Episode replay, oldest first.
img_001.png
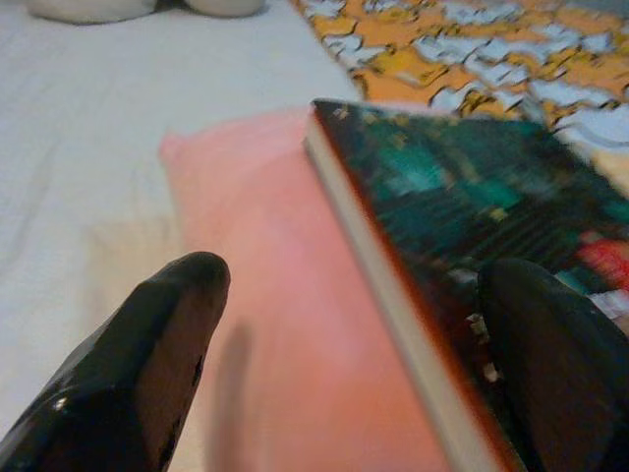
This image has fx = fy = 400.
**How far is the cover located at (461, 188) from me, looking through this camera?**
15.7 cm.

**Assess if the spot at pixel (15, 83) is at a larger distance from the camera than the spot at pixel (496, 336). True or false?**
True.

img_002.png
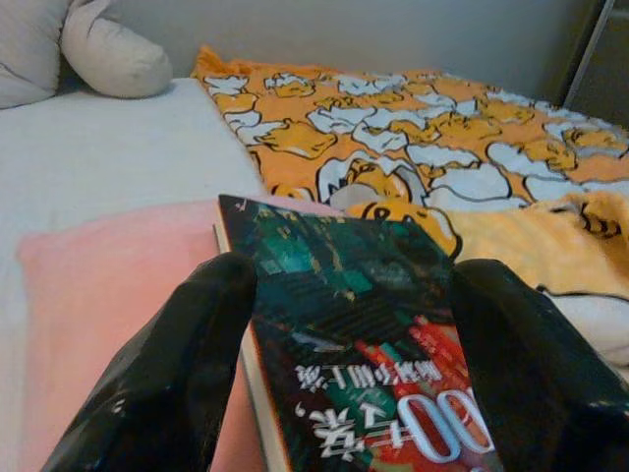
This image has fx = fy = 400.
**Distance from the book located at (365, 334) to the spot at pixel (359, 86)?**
97.3 cm.

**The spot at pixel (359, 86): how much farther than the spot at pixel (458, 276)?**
94.0 cm.

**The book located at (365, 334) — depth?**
17.2 cm.

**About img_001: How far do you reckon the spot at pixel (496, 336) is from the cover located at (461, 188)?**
8.4 cm.

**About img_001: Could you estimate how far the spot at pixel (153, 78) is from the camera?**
59.9 cm.

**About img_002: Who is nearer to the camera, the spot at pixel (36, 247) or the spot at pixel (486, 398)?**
The spot at pixel (486, 398).

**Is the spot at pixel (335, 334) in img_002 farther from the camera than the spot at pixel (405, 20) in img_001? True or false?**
False.

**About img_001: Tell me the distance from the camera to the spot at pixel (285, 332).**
13.7 cm.

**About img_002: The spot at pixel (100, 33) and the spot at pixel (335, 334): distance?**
91.2 cm.

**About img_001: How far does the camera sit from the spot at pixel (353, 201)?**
14.4 cm.

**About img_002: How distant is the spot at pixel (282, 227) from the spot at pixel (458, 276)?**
13.8 cm.

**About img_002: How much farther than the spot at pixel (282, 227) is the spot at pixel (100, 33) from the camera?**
58.9 cm.

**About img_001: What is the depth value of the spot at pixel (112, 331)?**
6.5 cm.

